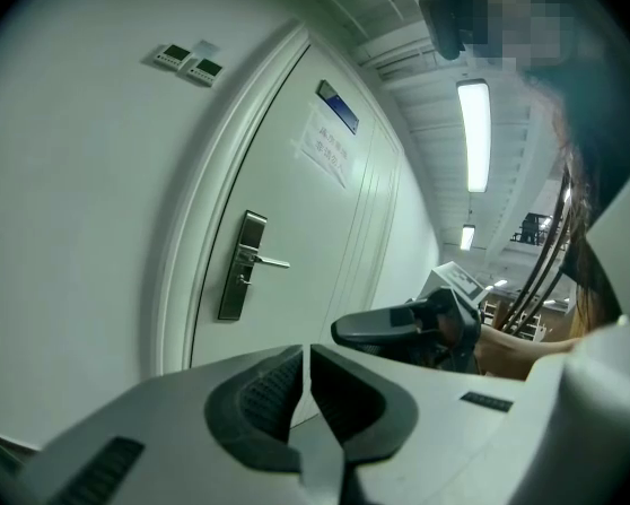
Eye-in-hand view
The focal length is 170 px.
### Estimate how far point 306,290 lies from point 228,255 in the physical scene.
about 344mm

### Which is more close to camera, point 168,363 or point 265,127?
point 168,363

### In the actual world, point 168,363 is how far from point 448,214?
about 3516mm

